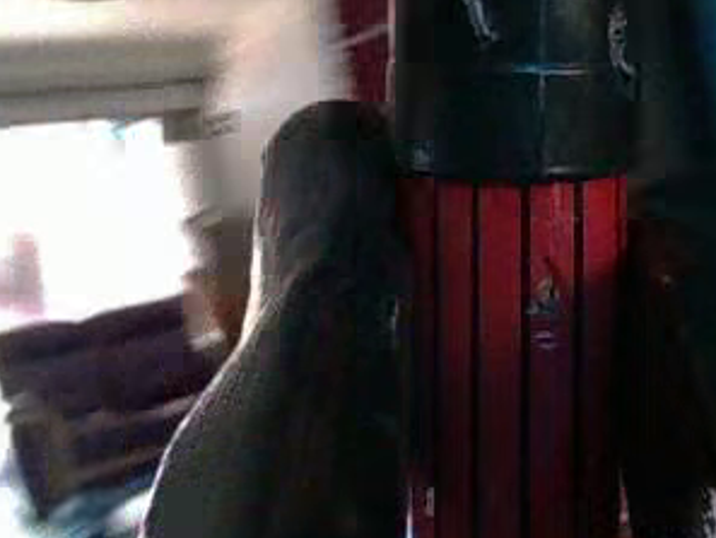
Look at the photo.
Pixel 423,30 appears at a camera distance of 8 centimetres.
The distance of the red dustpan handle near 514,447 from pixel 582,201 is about 2 centimetres.
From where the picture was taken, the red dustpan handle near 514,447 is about 9 centimetres away.
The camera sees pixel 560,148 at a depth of 8 centimetres.
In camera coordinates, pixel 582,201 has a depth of 8 centimetres.
